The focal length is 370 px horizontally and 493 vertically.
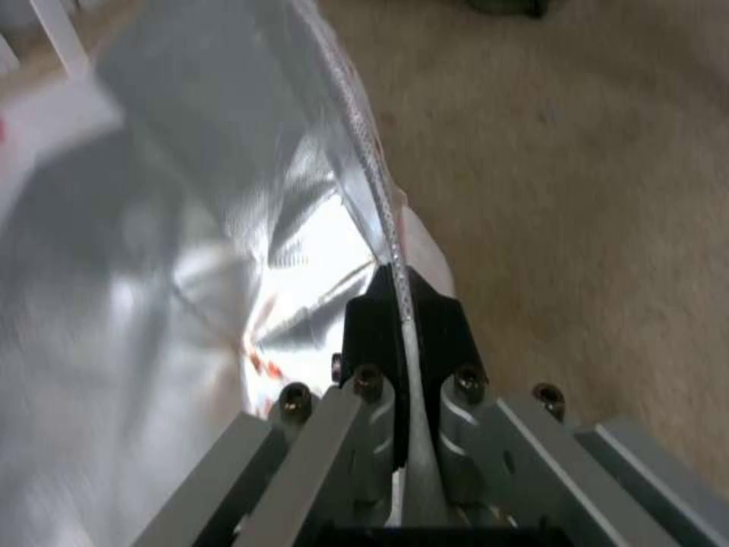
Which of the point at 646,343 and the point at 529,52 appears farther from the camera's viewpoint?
the point at 529,52

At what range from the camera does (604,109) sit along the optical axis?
60.0cm

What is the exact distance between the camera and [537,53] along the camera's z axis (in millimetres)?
706

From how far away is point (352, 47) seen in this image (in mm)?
804

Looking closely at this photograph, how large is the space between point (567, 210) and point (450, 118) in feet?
0.763

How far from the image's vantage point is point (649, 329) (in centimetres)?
39.2

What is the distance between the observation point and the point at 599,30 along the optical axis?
0.720 metres

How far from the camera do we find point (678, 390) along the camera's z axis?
35.6 centimetres

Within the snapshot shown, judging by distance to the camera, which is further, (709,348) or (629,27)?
(629,27)

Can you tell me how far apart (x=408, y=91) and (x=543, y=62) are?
25.5 cm

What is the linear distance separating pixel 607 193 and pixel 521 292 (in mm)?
195

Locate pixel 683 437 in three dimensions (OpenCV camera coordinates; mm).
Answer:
(293, 112, 336)

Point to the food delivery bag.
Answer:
(190,213)

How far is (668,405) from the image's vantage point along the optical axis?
350 mm

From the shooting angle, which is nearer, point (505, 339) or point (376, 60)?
point (505, 339)

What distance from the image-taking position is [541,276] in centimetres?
44.4

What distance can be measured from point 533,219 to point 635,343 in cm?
16.7

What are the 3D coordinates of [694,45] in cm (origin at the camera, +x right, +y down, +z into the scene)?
(58.7, -30.8, 65.4)
